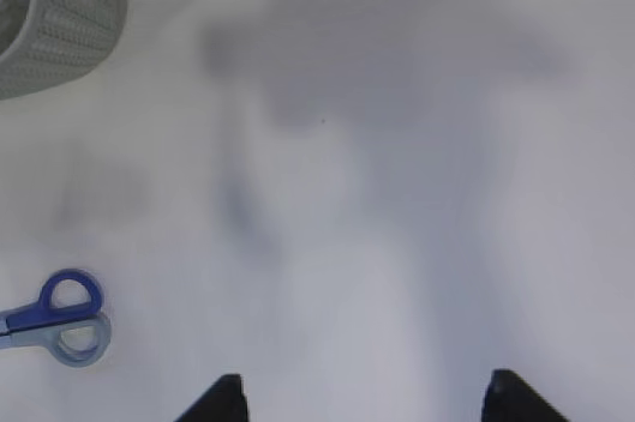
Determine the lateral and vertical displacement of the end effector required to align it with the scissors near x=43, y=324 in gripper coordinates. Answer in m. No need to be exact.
Left by 0.17 metres and down by 0.09 metres.
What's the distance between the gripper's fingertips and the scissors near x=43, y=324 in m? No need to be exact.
0.27 metres.
